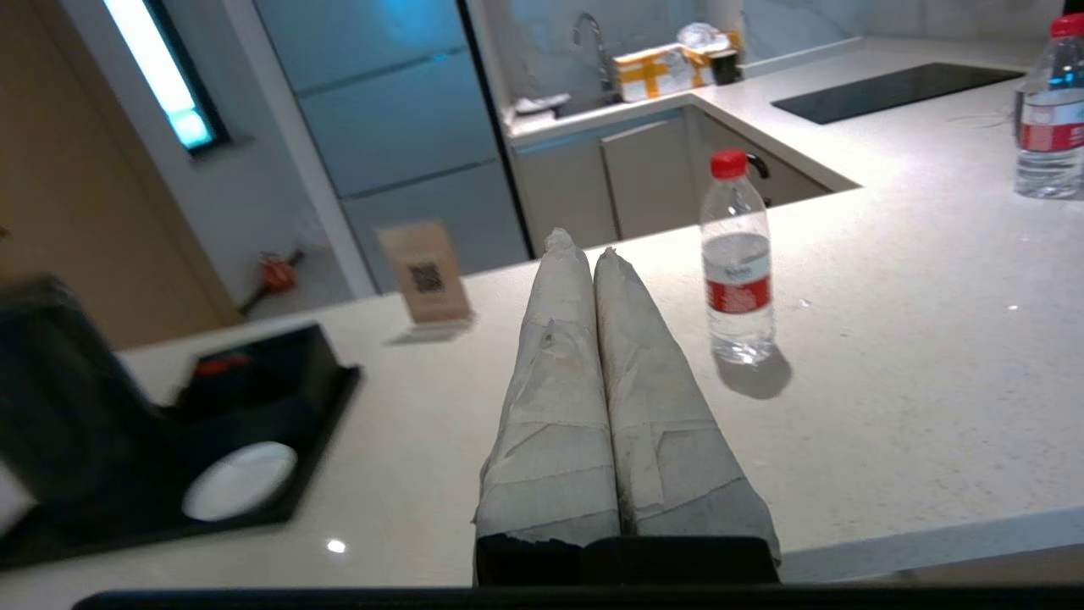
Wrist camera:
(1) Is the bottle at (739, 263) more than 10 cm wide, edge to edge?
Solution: No.
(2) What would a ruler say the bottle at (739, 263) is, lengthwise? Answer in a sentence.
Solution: The length of the bottle at (739, 263) is about 21.5 cm.
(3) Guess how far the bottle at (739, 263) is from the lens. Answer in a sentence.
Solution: In camera coordinates, the bottle at (739, 263) has a depth of 51.0 cm.
